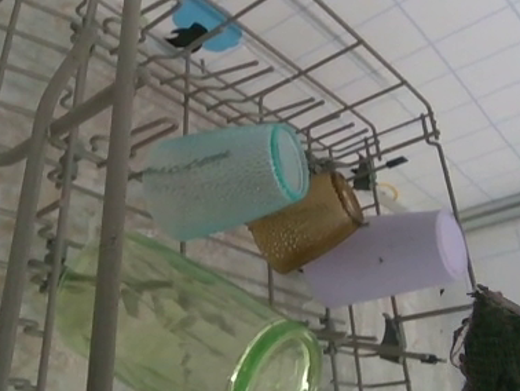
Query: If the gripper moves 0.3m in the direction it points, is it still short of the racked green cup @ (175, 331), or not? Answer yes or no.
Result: No
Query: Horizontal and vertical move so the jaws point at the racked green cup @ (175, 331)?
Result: Left by 0.014m and down by 0.130m
